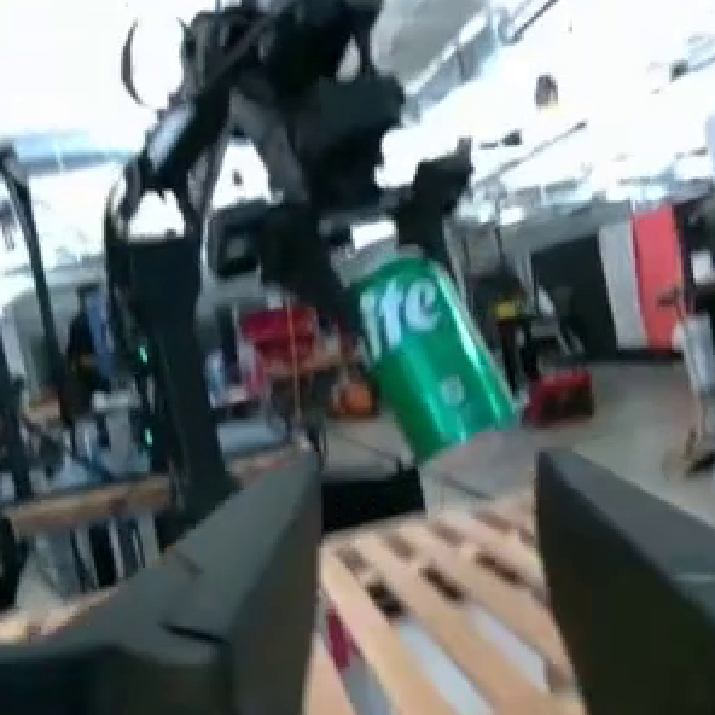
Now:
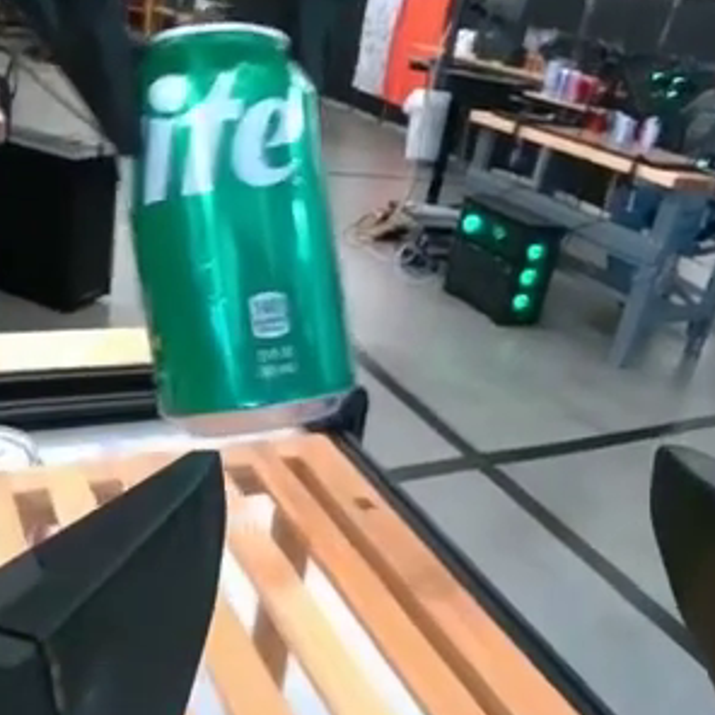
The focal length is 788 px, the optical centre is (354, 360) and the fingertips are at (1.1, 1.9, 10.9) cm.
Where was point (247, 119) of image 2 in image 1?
[408, 298]
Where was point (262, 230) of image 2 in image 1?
[441, 352]
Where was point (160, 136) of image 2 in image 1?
[371, 325]
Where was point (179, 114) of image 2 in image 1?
[376, 310]
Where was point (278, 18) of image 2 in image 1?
[415, 238]
